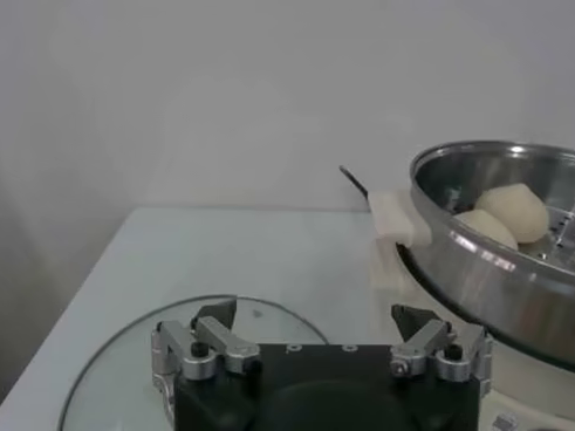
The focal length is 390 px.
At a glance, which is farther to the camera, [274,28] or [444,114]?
[444,114]

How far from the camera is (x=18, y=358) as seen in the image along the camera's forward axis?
2.898 feet

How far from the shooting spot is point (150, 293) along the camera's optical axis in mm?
515

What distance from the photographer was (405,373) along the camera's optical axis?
15.0cm

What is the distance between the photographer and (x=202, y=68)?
597mm

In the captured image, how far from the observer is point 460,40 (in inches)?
22.95

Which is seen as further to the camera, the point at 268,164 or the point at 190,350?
the point at 268,164

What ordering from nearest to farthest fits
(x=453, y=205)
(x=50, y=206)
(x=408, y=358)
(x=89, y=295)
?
1. (x=408, y=358)
2. (x=453, y=205)
3. (x=89, y=295)
4. (x=50, y=206)

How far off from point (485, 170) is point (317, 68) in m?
0.297

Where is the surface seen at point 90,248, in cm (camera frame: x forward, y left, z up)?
(74.7, 38.0, -6.4)

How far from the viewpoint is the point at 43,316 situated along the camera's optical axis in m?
0.824

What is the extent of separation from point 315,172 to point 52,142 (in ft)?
1.470

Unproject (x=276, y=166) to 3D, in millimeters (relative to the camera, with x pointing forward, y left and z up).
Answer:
(679, 18, 85)

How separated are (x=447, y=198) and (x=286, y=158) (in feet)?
1.008

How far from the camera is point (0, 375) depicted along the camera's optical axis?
907 millimetres

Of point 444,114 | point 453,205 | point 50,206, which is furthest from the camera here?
point 50,206

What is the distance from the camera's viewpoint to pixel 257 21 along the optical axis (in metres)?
0.566

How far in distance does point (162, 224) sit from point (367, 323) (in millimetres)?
377

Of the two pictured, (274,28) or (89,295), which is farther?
(274,28)

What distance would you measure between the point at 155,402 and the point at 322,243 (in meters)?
0.347

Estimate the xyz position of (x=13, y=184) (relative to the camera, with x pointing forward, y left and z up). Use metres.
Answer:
(0.680, 0.481, 0.054)

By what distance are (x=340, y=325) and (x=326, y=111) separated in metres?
0.342

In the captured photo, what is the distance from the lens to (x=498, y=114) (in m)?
0.645
